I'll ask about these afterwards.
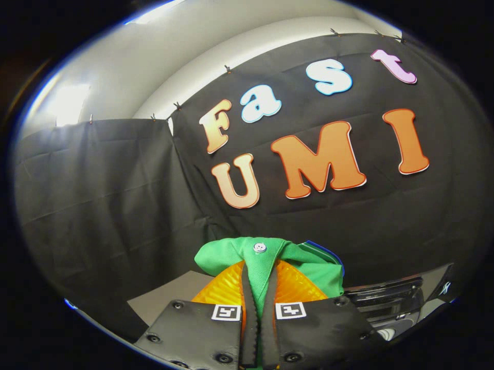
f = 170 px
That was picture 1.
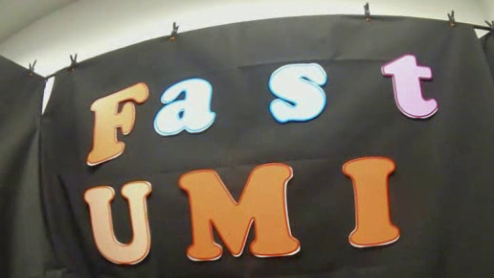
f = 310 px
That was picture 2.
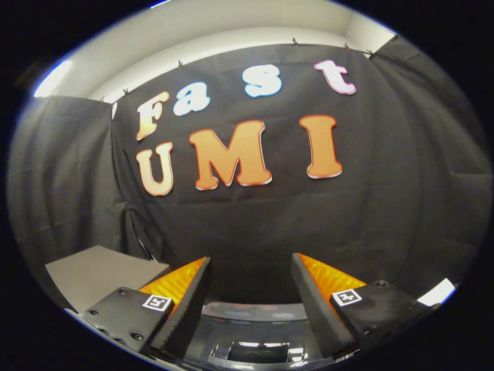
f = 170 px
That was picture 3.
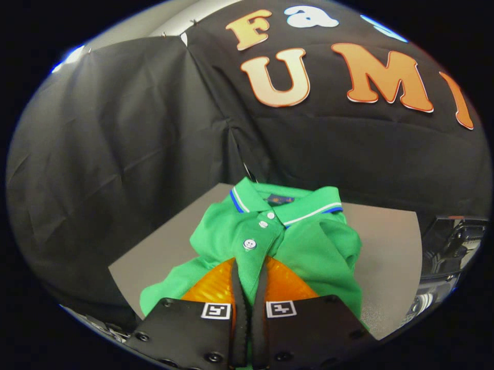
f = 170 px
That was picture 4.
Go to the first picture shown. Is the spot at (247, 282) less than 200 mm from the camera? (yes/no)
yes
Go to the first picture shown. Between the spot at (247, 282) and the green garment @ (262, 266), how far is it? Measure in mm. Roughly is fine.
Roughly 23 mm.
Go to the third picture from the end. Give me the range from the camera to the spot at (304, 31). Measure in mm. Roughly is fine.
About 1187 mm from the camera.
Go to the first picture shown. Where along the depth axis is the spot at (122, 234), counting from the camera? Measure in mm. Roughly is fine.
740 mm, roughly.
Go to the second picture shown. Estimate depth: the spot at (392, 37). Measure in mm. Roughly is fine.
Looks like 1108 mm.
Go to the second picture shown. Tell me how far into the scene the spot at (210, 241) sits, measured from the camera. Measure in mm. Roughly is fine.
Roughly 977 mm from the viewpoint.
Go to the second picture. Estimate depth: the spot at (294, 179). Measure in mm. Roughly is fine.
It's roughly 975 mm from the lens.
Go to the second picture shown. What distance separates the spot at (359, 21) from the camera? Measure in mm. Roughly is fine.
Roughly 1163 mm.
